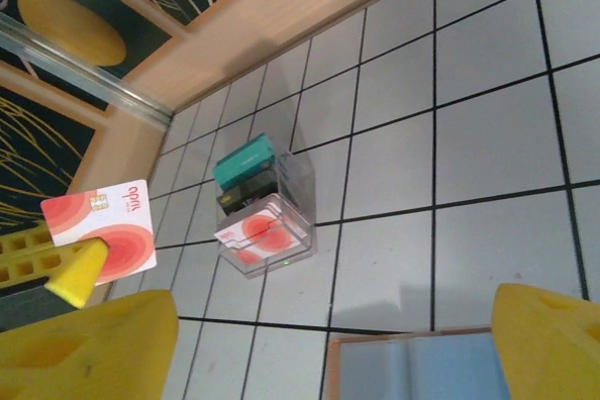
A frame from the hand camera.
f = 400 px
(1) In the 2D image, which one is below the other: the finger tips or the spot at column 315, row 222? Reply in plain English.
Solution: The finger tips appear below the spot at column 315, row 222 in the 2D image.
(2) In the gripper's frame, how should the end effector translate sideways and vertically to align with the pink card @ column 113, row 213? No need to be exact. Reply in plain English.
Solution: The in-plane displacement from the gripper axis to the pink card @ column 113, row 213 amounts to 13 centimeters left and 7 centimeters down.
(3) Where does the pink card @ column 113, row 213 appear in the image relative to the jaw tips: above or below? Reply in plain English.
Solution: The pink card @ column 113, row 213 appears above the jaw tips in the image.
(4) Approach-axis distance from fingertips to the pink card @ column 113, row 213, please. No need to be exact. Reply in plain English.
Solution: Along where the gripper points, the separation between its tips and the pink card @ column 113, row 213 is 14 centimeters.
